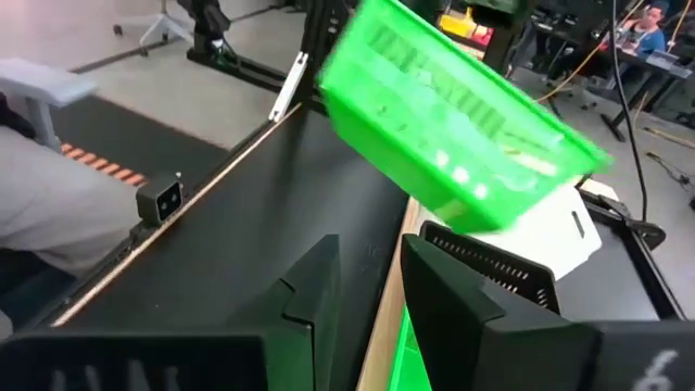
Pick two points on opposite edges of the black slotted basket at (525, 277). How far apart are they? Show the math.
Real size ≈ 15.6 cm
Opposite edges: (421, 227), (555, 292)
Size in the image = sqrt((555 - 421)^2 + (292 - 227)^2) = 149 px
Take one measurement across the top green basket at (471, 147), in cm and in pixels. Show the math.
Real size ≈ 12.7 cm
Opposite edges: (336, 49), (540, 199)
Size in the image = sqrt((540 - 336)^2 + (199 - 49)^2) = 253 px
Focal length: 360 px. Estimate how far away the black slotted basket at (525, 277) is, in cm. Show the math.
Distance = focal length * real size / size in the image = 360 * 15.6 / 149 = 37.7 cm
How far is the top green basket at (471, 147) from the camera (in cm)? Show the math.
Distance = focal length * real size / size in the image = 360 * 12.7 / 253 = 18.1 cm
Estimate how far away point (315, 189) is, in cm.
56.7
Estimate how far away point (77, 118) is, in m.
1.75
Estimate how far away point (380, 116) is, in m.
0.18
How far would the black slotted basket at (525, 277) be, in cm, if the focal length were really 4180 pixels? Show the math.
Distance = focal length * real size / size in the image = 4180 * 15.6 / 149 = 437.6 cm
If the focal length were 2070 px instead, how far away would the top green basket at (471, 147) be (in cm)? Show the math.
Distance = focal length * real size / size in the image = 2070 * 12.7 / 253 = 103.9 cm
